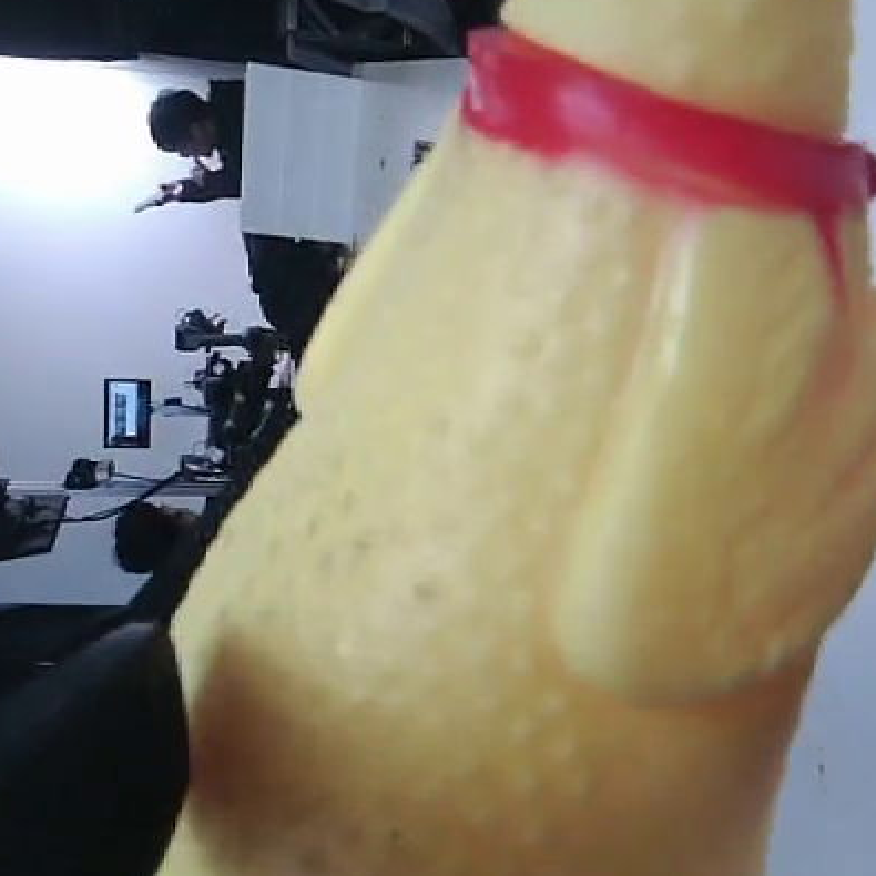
<question>Give the two-axis move, ignoring depth, that centers the gripper on the chicken at (566, 591). I need it in centimetres.</question>
<answer>0.0 to the right, then 3.0 up</answer>
